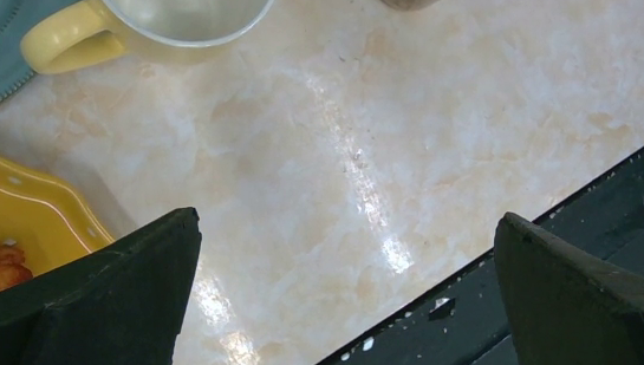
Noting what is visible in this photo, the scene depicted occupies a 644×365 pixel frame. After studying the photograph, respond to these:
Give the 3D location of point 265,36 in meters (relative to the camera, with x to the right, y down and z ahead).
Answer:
(-0.036, -0.094, 0.326)

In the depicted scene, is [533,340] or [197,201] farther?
[197,201]

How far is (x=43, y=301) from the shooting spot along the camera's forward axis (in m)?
0.085

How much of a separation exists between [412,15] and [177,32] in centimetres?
16.5

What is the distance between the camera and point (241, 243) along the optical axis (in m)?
0.327

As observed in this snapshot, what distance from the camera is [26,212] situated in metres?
0.278

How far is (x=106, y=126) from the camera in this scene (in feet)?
0.974

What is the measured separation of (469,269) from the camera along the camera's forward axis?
38.7cm

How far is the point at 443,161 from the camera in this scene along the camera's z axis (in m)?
0.375

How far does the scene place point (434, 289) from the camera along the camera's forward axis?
38.0cm

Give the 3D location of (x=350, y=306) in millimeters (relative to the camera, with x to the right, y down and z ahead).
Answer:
(20, 85, 355)

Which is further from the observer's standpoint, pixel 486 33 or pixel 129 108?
pixel 486 33

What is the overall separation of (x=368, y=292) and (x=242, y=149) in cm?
13.2

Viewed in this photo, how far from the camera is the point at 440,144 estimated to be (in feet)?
1.225

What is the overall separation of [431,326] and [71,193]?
0.256m

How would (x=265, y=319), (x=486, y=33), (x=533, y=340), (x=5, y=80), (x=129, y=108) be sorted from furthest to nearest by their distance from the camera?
(x=486, y=33)
(x=265, y=319)
(x=129, y=108)
(x=5, y=80)
(x=533, y=340)

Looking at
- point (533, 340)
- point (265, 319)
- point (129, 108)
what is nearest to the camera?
point (533, 340)

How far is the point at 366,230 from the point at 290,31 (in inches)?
5.69

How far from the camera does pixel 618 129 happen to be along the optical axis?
1.423 feet

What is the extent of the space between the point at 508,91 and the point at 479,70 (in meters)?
0.032

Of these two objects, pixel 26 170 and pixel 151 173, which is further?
pixel 151 173

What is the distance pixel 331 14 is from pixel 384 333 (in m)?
0.224

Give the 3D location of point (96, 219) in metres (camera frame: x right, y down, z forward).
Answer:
(-0.122, 0.020, 0.281)
